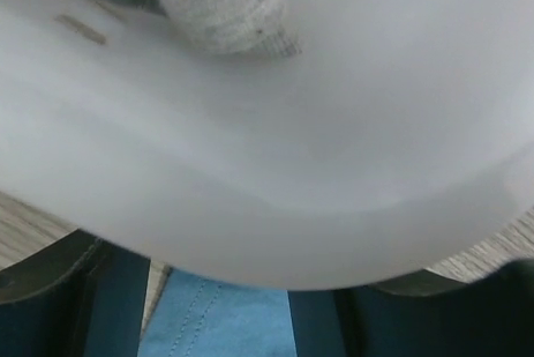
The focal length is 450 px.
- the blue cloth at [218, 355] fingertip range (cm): 6.5
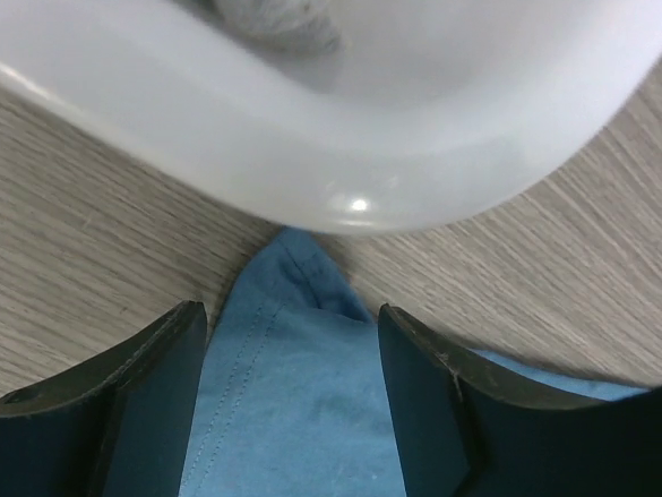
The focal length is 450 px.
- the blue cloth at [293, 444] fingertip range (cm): 6.5
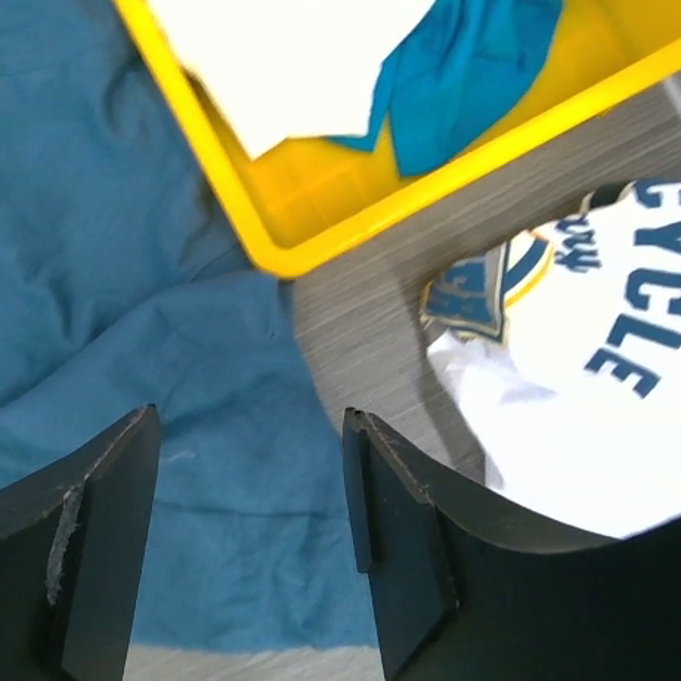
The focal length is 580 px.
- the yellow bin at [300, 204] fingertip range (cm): 20.5
